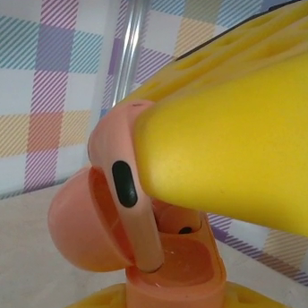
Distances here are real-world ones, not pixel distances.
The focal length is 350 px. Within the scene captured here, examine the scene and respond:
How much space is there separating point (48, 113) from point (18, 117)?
0.248ft

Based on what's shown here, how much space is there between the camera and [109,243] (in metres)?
0.063

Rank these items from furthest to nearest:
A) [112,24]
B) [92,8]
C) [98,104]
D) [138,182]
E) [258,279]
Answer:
[98,104] → [112,24] → [92,8] → [258,279] → [138,182]

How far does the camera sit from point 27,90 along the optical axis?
0.714m

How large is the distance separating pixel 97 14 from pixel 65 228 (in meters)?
0.807

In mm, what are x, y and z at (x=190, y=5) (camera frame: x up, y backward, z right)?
(333, -806, 82)

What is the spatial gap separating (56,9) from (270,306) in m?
0.739

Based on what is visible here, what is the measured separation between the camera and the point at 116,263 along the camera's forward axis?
6.7 centimetres

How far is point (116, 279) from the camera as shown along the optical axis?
564mm

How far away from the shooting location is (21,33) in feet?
2.181

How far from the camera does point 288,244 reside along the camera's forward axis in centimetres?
74.4

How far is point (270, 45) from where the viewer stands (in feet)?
0.206

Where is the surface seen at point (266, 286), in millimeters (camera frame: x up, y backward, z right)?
(-247, -633, 210)

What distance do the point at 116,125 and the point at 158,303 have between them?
1.28 inches

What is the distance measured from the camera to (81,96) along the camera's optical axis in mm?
844

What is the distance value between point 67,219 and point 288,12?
0.238ft

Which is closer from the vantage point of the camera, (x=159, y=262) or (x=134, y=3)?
(x=159, y=262)

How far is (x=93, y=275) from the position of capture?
560 millimetres

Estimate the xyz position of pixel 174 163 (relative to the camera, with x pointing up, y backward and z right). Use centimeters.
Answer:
(-0.2, -5.7, 0.3)

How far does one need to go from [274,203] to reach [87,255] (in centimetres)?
3.6

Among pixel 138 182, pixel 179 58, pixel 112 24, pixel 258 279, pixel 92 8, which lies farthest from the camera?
pixel 112 24

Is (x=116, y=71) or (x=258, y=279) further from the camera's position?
(x=116, y=71)
